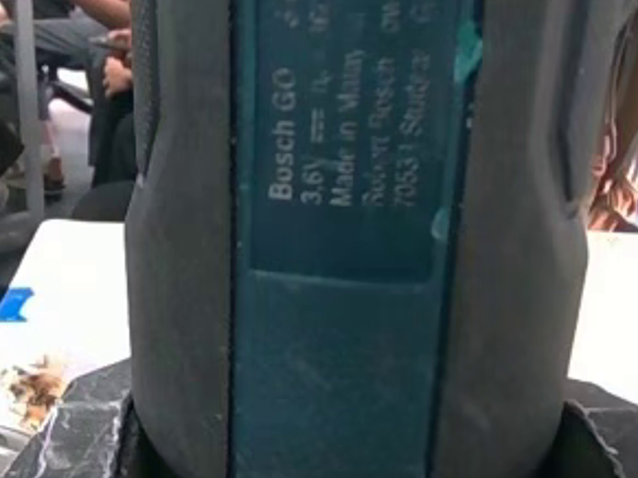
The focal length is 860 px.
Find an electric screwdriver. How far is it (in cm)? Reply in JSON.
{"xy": [371, 80], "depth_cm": 5.7}
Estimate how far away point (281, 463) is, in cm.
6.6
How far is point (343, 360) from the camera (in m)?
0.062
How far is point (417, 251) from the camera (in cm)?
5.9
